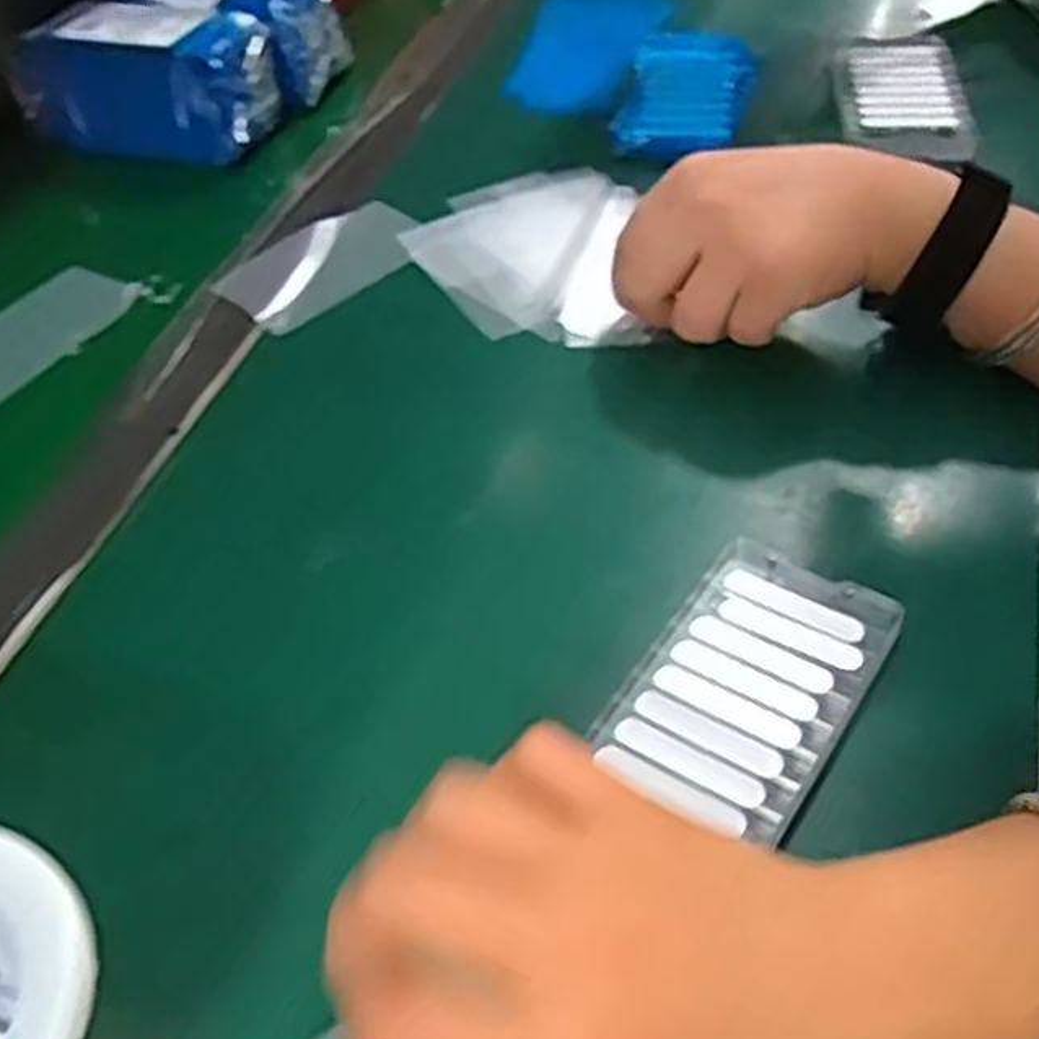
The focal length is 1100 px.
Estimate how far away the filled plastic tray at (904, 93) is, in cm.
62.3
